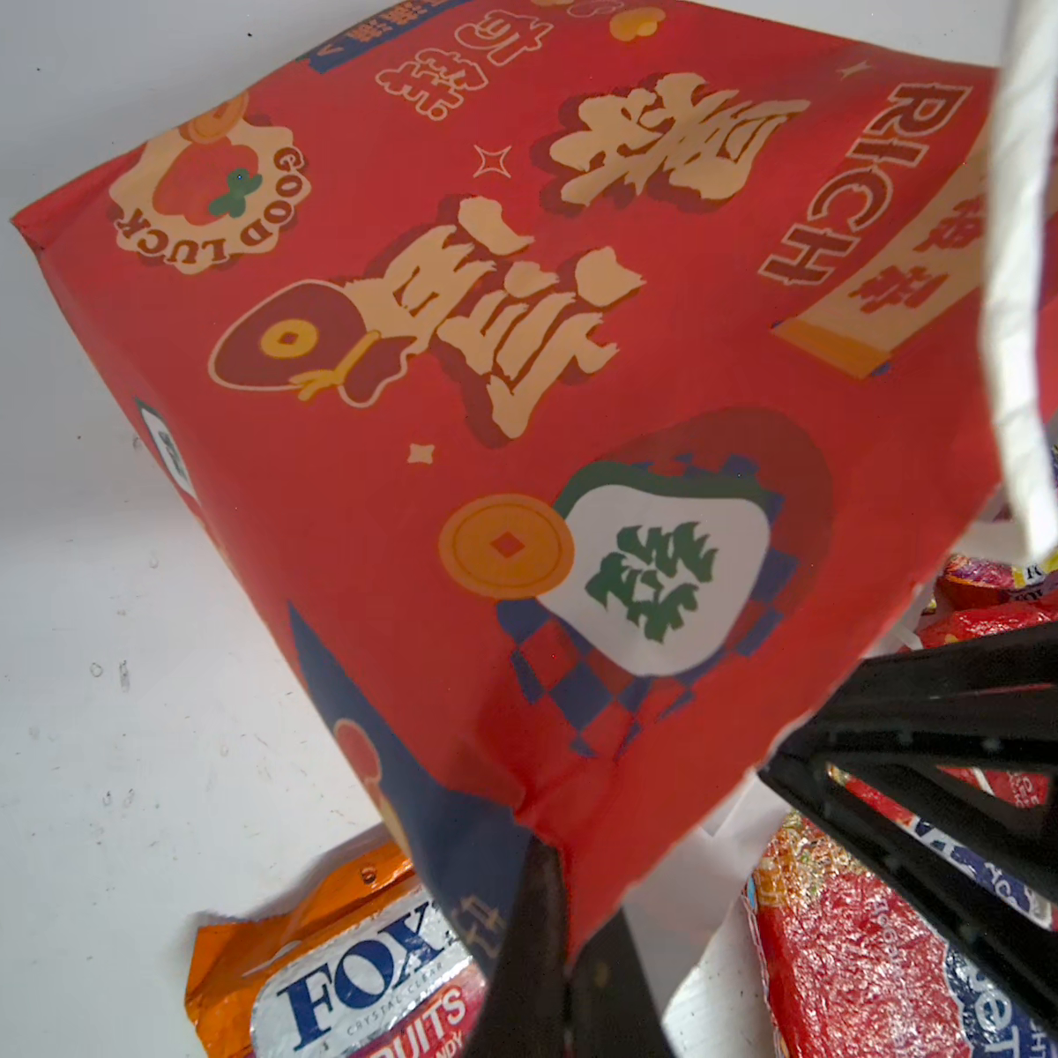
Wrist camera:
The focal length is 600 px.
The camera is 0.294 meters above the table.
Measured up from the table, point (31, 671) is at 0.000 meters.
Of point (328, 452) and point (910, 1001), point (328, 452) is higher.
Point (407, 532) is 0.171 meters above the table.
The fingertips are 0.194 meters off the table.
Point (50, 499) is 0.000 meters above the table.
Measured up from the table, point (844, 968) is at 0.048 meters.
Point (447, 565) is 0.177 meters above the table.
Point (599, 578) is 0.189 meters above the table.
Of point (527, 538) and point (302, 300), point (527, 538) is higher.
